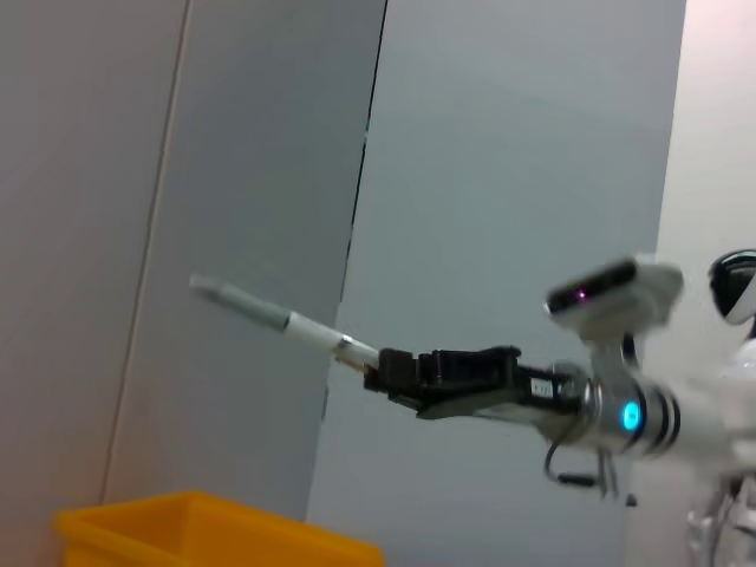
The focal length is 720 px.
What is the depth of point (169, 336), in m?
0.611
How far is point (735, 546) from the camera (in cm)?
172.0
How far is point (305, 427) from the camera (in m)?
0.877
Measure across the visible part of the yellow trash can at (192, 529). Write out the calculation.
Physical span: about 18.8 cm
Edge pixels: (59, 529), (323, 529)
Span in pixels = 323 - 59 = 264 px
